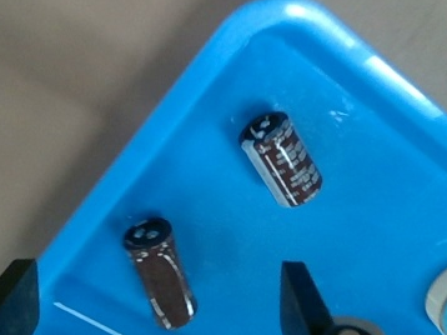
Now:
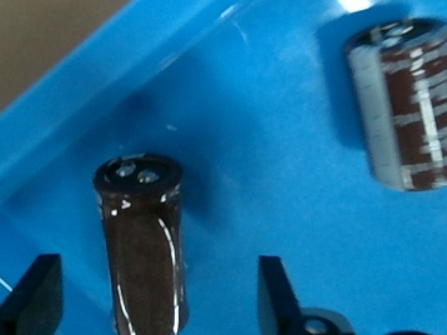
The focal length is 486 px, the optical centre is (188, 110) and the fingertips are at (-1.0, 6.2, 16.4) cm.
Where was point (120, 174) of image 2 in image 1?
[136, 237]
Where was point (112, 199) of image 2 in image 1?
[136, 253]
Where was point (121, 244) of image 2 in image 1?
[147, 275]
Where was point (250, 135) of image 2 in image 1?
[203, 193]
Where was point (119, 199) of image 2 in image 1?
[140, 252]
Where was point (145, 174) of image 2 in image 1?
[150, 233]
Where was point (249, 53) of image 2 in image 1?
[190, 150]
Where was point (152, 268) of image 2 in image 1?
[168, 284]
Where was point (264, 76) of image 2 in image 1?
[202, 160]
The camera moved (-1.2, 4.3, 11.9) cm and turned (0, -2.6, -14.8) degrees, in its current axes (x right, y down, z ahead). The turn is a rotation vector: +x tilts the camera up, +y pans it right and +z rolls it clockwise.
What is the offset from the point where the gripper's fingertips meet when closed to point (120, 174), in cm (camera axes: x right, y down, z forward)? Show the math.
Same point in image 1: (136, 237)
Lens distortion: small
Without the rotation = (136, 237) rotated by (0, 2.6, 14.8) degrees = (127, 222)
Disparity in y = 222 - 174 = 48 px
Pixels from centre = 222 - 110 = 112 px
Depth = (focal length * move down - pixels from centre * move ahead) / disparity = (486 * 4.3 - 112 * 11.9) / 48 = (2089.8 - 1332.8) / 48 = 757 / 48 = 15.8 cm
Right of the camera = (x - centre x) * depth / focal length = (120 - 188) * 15.8 / 486 = -2.2 cm
Down from the camera = (y - centre y) * depth / focal length = (174 - 110) * 15.8 / 486 = 2.1 cm
Offset = (right, down, depth) - fingertips = (-2.2, 2.1, 15.8) - (-1.0, 6.2, 16.4) = (-1.2, -4.1, -0.6) cm
If I closed now, would that point be between the fingertips? no
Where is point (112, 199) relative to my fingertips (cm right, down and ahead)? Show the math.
Same point in image 1: (136, 253)
Lens distortion: small
Without the rotation = (136, 253) rotated by (0, 2.6, 14.8) degrees = (123, 237)
Disparity in y = 237 - 199 = 38 px
Pixels from centre = 237 - 110 = 127 px
Depth = (focal length * move down - pixels from centre * move ahead) / disparity = (486 * 4.3 - 127 * 11.9) / 38 = (2089.8 - 1511.3) / 38 = 578.5 / 38 = 15.2 cm
Right of the camera = (x - centre x) * depth / focal length = (112 - 188) * 15.2 / 486 = -2.4 cm
Down from the camera = (y - centre y) * depth / focal length = (199 - 110) * 15.2 / 486 = 2.8 cm
Offset = (right, down, depth) - fingertips = (-2.4, 2.8, 15.2) - (-1.0, 6.2, 16.4) = (-1.4, -3.4, -1.2) cm
If I closed now, would that point be between the fingertips? no
